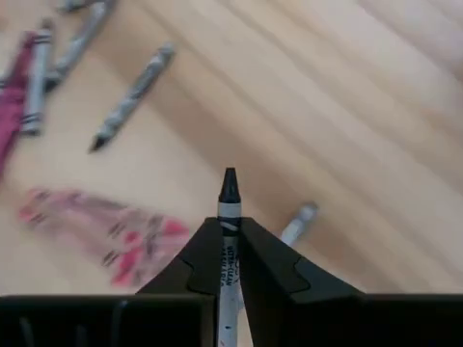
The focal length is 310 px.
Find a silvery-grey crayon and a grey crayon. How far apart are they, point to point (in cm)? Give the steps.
Silvery-grey crayon: pixel (115, 120), depth ≈ 22.0 cm
Grey crayon: pixel (42, 48), depth ≈ 23.2 cm
Gap across the image ≈ 8.1 cm
Depth gap = 23.2 - 22.0 = 1.2 cm
Straight-line distance = √(gap across the image² + depth gap²) = √(8.1² + 1.2²) = 8.2 cm
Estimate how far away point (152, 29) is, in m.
0.224
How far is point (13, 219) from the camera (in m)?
0.225
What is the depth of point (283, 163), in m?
0.198
